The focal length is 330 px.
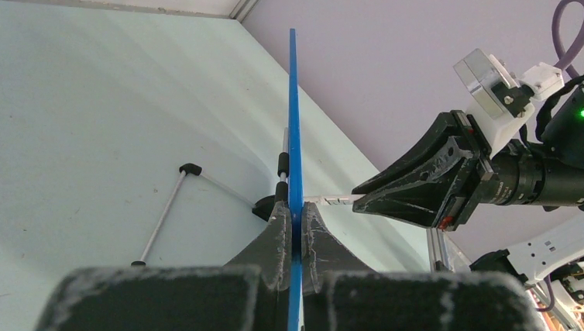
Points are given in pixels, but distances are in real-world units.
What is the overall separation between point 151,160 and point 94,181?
6.8cm

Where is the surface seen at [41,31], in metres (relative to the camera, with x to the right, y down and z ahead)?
(-0.265, -0.142, 0.360)

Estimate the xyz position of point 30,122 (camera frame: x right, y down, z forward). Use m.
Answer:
(-0.220, -0.036, 0.285)

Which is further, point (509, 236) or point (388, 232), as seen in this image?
point (509, 236)

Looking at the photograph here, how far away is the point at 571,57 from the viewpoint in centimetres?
22.5

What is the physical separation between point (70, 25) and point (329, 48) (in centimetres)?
57.1

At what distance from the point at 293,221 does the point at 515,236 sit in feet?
3.213

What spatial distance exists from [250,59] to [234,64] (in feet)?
0.294

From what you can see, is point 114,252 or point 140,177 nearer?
point 114,252

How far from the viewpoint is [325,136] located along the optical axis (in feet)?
2.470

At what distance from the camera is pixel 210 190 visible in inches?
15.10

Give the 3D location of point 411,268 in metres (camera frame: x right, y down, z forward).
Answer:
(0.228, 0.196, 0.623)

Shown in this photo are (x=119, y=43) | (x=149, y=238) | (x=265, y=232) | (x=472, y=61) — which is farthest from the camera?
(x=119, y=43)

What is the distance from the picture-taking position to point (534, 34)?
69.3cm

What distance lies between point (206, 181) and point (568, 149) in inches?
13.68

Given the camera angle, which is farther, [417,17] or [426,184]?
[417,17]

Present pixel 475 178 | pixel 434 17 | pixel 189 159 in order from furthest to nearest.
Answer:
pixel 434 17
pixel 189 159
pixel 475 178

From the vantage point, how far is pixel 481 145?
0.868 ft

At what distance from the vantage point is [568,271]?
29.51 inches

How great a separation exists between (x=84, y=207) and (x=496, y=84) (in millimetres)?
325

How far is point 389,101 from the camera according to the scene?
830 mm

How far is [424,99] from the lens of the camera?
31.69 inches

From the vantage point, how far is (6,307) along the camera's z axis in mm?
199
